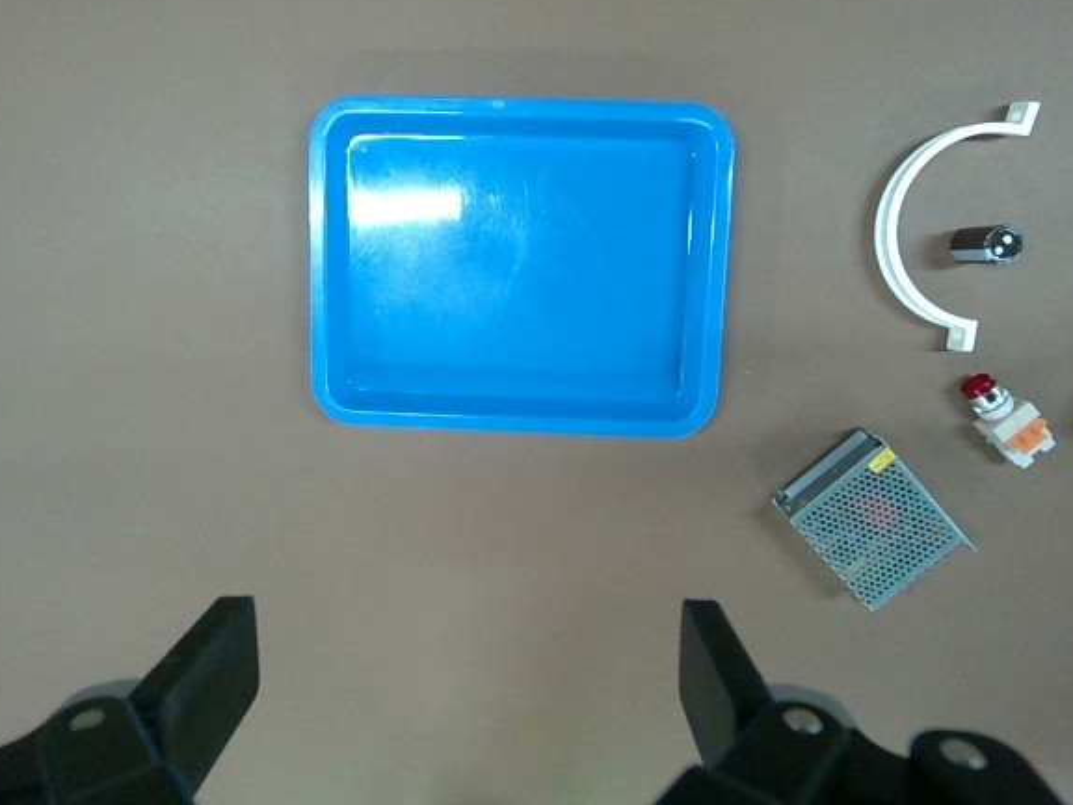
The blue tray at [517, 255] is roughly 33.5 cm across.
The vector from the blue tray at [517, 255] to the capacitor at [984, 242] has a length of 36.2 cm.
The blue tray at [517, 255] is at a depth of 60.5 cm.
